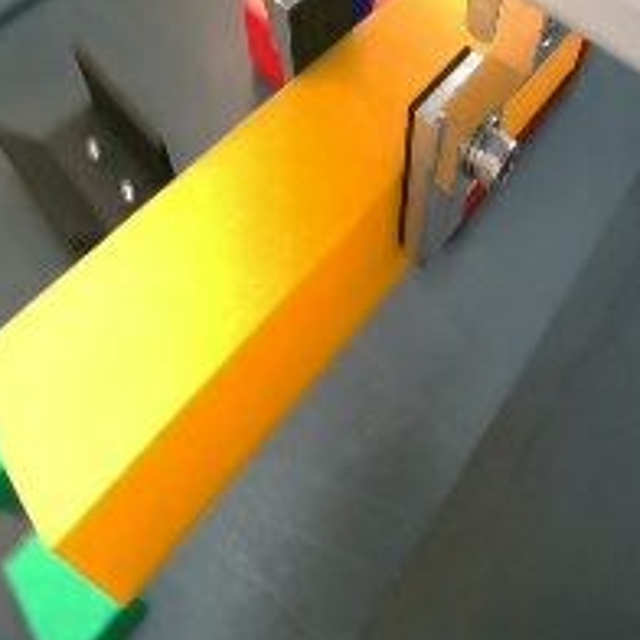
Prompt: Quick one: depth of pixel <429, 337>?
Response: 370 millimetres

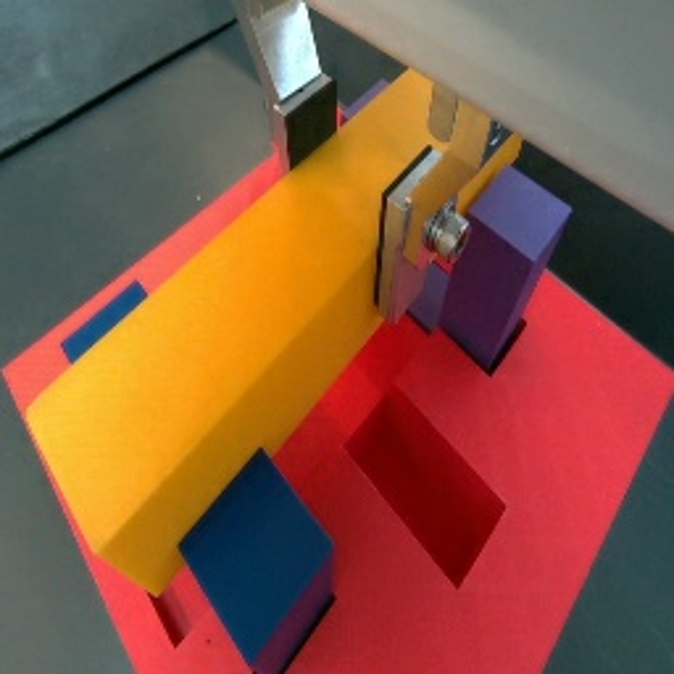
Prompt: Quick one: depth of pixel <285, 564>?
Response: 107 millimetres

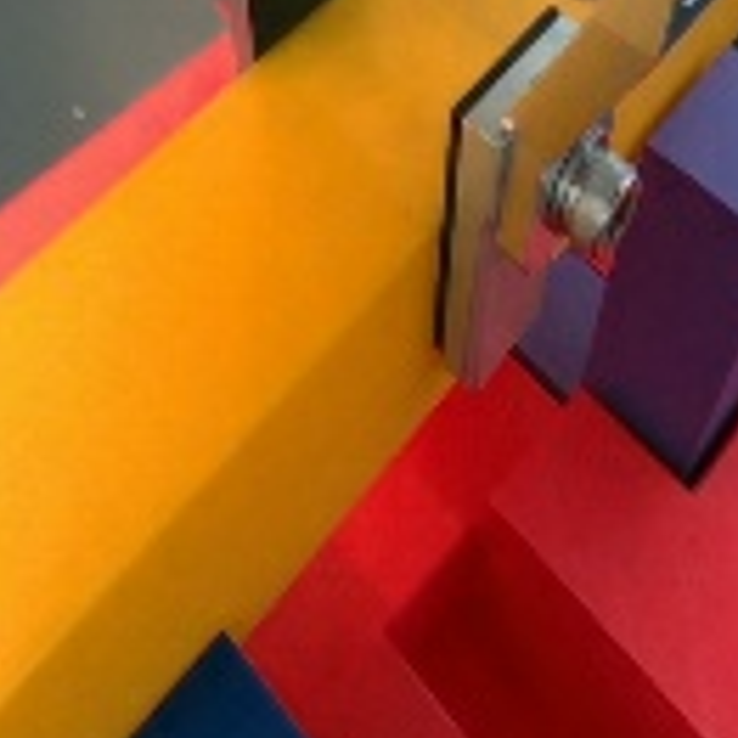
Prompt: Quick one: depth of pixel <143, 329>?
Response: 110 millimetres

